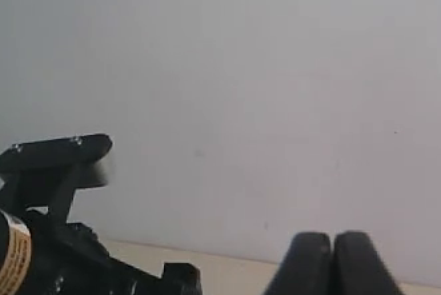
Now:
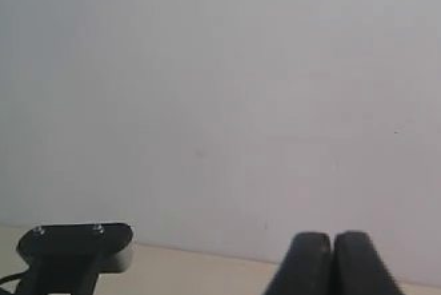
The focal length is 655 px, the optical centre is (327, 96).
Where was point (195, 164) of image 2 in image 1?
[194, 164]
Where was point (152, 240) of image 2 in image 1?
[151, 240]
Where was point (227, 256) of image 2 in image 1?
[226, 257]
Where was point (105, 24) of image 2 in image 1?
[105, 24]
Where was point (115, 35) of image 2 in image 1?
[114, 34]
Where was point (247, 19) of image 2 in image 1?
[246, 18]
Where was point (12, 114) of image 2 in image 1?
[11, 113]
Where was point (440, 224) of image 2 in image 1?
[440, 224]
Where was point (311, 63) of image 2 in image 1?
[310, 62]
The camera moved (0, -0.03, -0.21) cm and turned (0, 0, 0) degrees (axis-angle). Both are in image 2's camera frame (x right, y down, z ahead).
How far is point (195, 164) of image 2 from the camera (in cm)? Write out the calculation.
Same point in image 1: (194, 164)
Lens distortion: small
With the camera's turn undone = (194, 164) rotated by (0, 0, 0) degrees = (194, 164)
Disparity in x = 194 − 195 = -1 px, too small to triangulate
Depth ≈ 76.5 cm
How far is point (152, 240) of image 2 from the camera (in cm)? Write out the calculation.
Same point in image 1: (151, 240)
Lens distortion: small
With the camera's turn undone = (151, 240) rotated by (0, 0, 0) degrees = (151, 240)
Disparity in x = 151 − 152 = -1 px, too small to triangulate
Depth ≈ 82.1 cm
